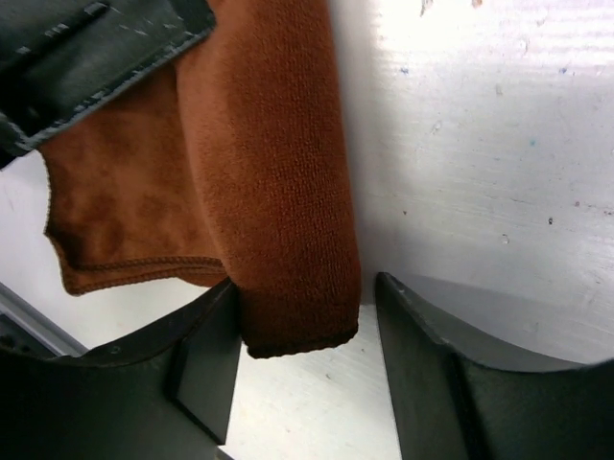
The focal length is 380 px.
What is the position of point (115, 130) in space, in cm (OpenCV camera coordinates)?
(-10.0, -5.3, 18.9)

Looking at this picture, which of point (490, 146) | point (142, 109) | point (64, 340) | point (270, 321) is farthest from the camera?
point (64, 340)

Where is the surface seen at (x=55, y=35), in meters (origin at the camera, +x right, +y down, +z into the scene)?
(-0.086, -0.066, 0.123)

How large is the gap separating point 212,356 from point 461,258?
89 millimetres

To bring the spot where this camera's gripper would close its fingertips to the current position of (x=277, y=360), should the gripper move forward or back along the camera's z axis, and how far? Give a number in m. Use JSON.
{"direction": "forward", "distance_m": 0.054}

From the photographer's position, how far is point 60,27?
4.80 inches

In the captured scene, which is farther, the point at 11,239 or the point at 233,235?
the point at 11,239

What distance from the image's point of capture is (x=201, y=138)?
13.4cm

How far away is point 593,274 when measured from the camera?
112mm

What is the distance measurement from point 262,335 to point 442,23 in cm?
12.1

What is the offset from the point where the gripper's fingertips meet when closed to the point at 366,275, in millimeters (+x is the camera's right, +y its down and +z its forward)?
(23, -1, 8)

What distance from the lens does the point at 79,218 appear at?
0.217 meters

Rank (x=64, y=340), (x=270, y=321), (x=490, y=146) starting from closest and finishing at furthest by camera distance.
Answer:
(x=490, y=146) < (x=270, y=321) < (x=64, y=340)

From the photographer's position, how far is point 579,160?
0.106 metres

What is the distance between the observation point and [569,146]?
0.349 feet

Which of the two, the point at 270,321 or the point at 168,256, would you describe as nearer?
the point at 270,321

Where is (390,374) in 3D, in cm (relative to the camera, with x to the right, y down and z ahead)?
(2.5, 4.6, 12.5)

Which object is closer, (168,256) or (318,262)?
(318,262)

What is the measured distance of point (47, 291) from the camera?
1.209 feet

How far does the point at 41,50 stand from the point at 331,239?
0.381 feet

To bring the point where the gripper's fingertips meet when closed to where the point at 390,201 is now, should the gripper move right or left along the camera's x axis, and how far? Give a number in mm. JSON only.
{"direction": "right", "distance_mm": 30}

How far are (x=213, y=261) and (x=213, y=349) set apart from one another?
0.092 m

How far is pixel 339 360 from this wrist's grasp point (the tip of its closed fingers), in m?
0.052

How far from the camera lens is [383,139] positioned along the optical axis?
0.447 ft

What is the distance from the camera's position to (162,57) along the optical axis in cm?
13.3

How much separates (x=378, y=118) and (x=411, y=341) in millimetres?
79

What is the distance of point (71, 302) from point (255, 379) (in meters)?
0.226
